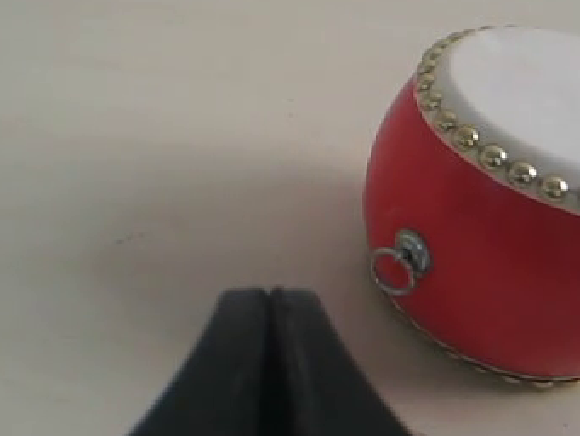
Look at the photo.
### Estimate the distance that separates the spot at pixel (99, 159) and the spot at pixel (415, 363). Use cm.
The spot at pixel (99, 159) and the spot at pixel (415, 363) sit about 18.4 cm from each other.

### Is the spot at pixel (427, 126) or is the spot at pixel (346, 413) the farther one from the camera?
Of the spot at pixel (427, 126) and the spot at pixel (346, 413), the more distant from the viewpoint is the spot at pixel (427, 126).

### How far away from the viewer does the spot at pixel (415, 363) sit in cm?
Seen from the camera, the spot at pixel (415, 363) lies at a depth of 35.4 cm.

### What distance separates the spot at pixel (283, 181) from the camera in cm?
The spot at pixel (283, 181) has a depth from the camera of 43.0 cm.

